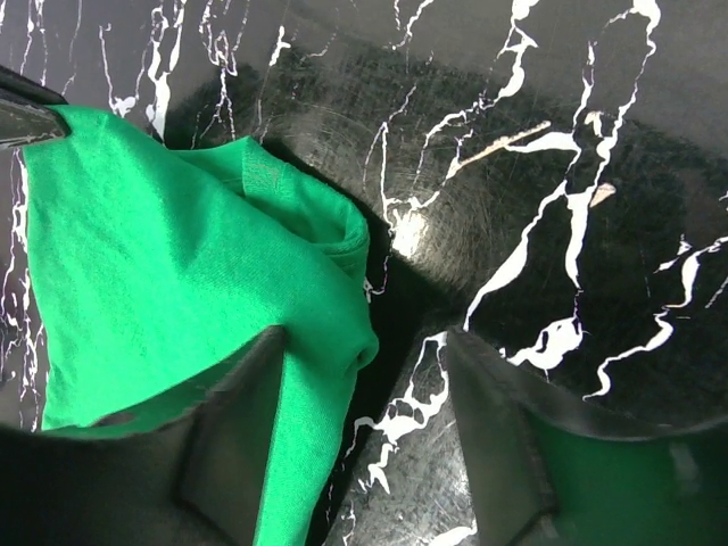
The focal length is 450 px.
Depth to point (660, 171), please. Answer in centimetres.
roughly 12.5 centimeters
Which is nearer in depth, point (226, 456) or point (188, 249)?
point (226, 456)
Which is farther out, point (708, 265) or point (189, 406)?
point (708, 265)
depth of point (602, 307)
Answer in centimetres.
roughly 13.8 centimeters
